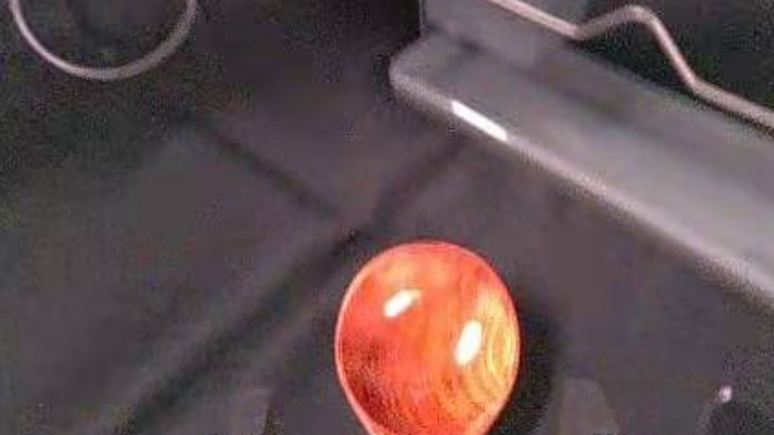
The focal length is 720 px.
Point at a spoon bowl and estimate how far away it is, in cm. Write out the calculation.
Location: (427, 333)
Opposite edges: (361, 418), (516, 364)
Size in pixels = sqrt((516 - 361)**2 + (418 - 364)**2) = 164 px
True size ~ 5.3 cm
Depth = focal length * true size / size in pixels = 720 * 5.3 / 164 = 23.3 cm
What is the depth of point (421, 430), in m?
0.225
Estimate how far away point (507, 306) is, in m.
0.237
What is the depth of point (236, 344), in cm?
27.0
